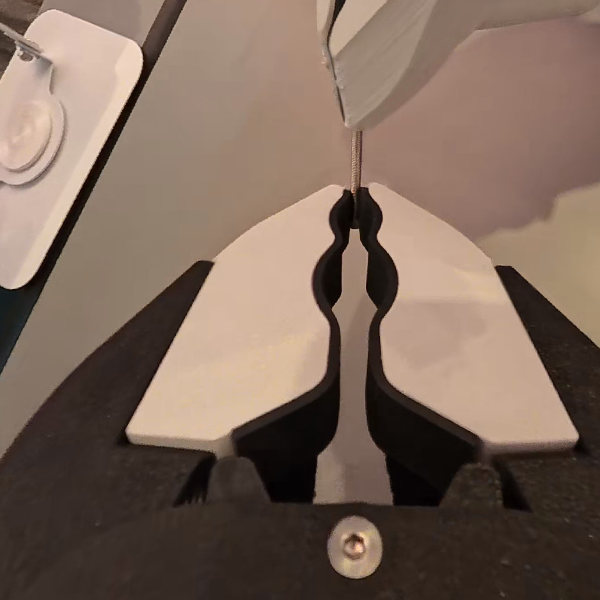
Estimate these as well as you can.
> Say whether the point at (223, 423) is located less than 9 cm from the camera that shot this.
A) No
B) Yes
B
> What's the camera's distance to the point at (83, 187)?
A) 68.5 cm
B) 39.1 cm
B
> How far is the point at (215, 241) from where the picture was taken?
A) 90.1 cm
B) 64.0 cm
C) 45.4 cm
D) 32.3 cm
D
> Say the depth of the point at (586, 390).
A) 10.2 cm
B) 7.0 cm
B
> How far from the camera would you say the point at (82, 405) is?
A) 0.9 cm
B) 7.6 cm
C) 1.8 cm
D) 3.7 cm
B
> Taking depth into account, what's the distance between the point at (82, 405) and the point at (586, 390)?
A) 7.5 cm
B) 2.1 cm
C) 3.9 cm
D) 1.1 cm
A
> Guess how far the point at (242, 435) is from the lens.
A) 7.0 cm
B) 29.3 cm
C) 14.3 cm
A
